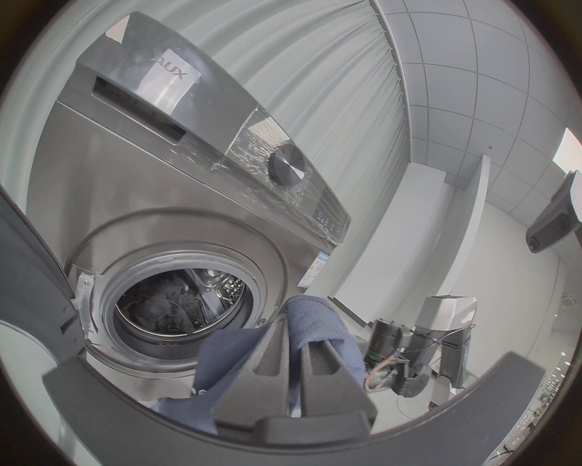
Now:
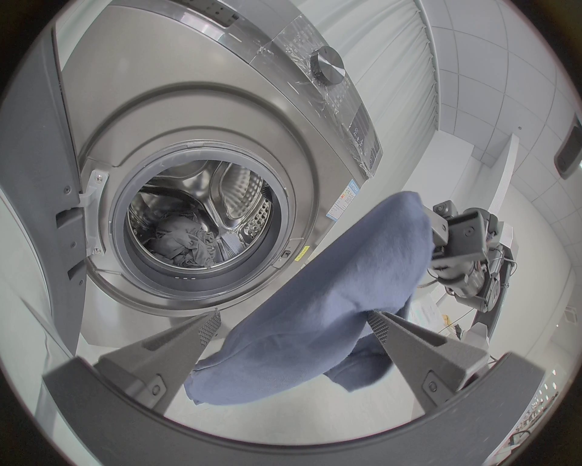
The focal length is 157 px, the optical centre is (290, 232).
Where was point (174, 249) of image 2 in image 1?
[157, 315]
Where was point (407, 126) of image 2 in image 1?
[381, 166]
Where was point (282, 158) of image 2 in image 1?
[248, 253]
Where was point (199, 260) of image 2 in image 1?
[180, 327]
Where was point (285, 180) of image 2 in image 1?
[253, 269]
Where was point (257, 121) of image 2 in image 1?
[220, 230]
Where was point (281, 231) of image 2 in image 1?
[254, 306]
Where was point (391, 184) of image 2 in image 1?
[369, 221]
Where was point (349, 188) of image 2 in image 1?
[319, 259]
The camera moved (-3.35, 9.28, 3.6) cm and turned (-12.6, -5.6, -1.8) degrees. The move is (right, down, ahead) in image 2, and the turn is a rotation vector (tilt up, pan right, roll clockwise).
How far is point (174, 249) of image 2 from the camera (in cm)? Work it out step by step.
Match in image 1: (157, 315)
Lens distortion: too large to triangulate
Depth ≈ 35.2 cm
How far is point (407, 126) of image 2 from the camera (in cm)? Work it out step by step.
Match in image 1: (381, 166)
Lens distortion: too large to triangulate
Depth ≈ 124.4 cm
